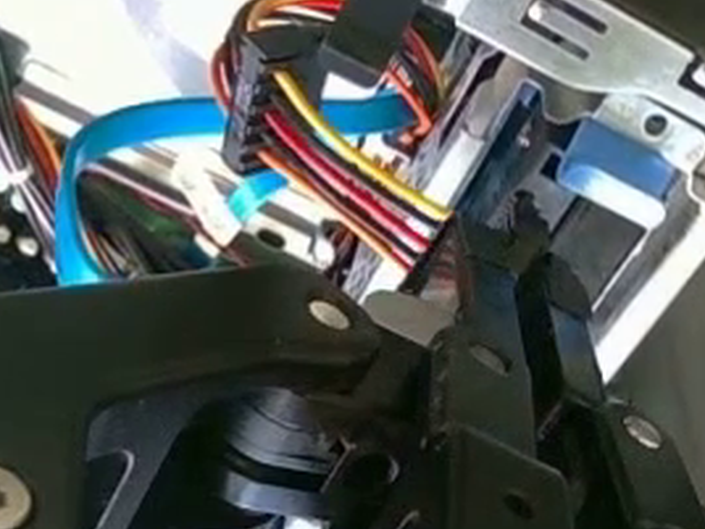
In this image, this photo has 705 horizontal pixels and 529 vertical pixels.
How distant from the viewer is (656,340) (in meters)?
0.315

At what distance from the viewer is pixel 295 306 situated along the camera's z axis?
0.113 meters

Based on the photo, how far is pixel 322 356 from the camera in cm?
10.8

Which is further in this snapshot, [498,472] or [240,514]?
[240,514]

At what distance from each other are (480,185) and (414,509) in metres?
0.087

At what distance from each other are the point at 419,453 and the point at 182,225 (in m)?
0.203

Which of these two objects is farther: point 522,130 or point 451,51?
point 451,51

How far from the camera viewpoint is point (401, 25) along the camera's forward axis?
13.8 cm

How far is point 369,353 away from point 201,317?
2.0 centimetres

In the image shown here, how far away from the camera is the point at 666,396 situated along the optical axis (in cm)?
29.1

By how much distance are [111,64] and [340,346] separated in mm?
242

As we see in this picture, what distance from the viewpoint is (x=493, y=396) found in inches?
4.51

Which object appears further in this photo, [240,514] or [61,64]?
[61,64]

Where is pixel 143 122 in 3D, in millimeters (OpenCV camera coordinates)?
(-36, -24, 188)

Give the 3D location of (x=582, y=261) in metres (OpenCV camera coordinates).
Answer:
(0.038, 0.000, 0.170)

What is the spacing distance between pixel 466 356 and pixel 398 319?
0.58 inches

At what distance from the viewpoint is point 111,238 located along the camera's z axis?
0.936 feet

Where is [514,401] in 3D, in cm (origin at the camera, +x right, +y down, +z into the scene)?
(1.8, 1.5, 11.6)

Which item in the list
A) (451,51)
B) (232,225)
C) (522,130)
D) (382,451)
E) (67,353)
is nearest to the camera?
(67,353)

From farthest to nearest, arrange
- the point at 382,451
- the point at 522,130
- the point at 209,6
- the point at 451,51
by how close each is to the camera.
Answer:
the point at 209,6 > the point at 451,51 > the point at 522,130 > the point at 382,451

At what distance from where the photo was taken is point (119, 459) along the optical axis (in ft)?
0.313

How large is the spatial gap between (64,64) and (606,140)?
0.223 m

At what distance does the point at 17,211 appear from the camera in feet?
1.101
